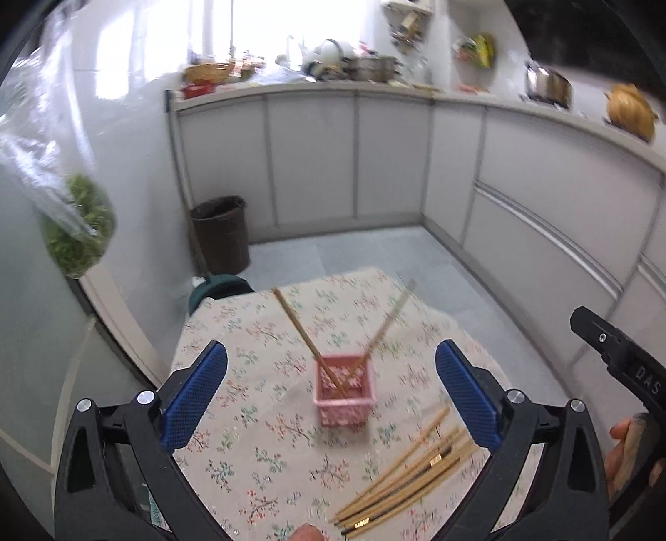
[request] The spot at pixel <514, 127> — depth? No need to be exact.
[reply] I'd estimate 62 cm.
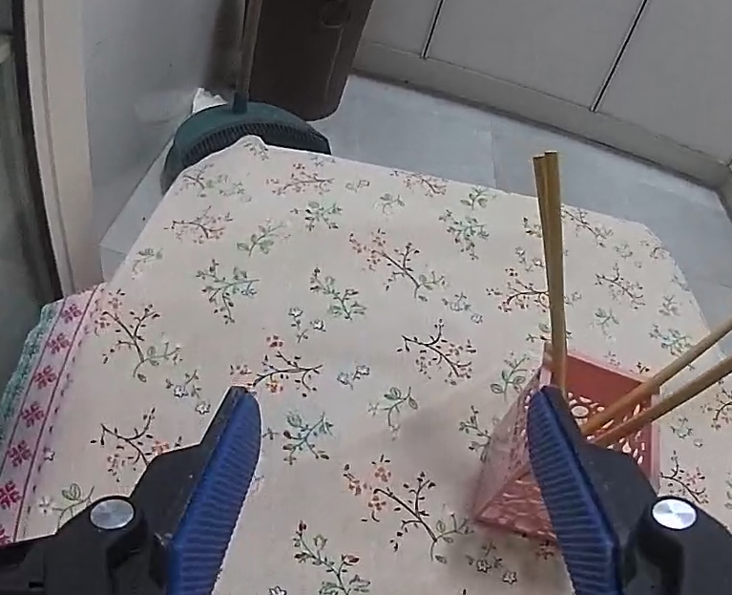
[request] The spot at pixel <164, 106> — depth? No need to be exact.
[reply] I'd estimate 87 cm.
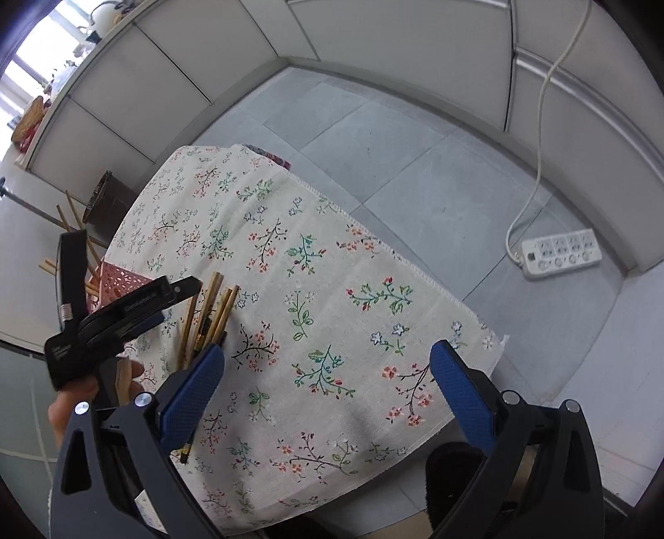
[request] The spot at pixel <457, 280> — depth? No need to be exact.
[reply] I'd estimate 43 cm.
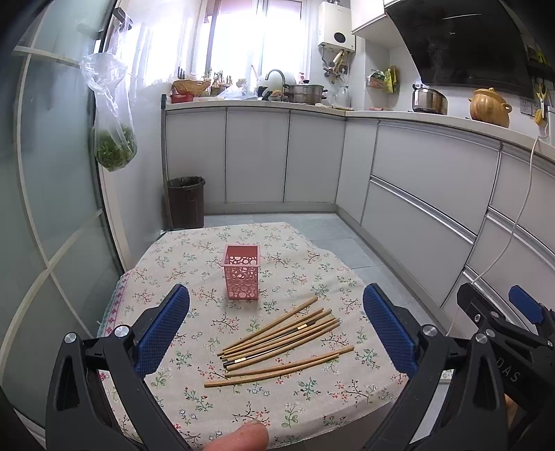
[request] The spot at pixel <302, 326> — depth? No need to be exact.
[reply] I'd estimate 39 cm.
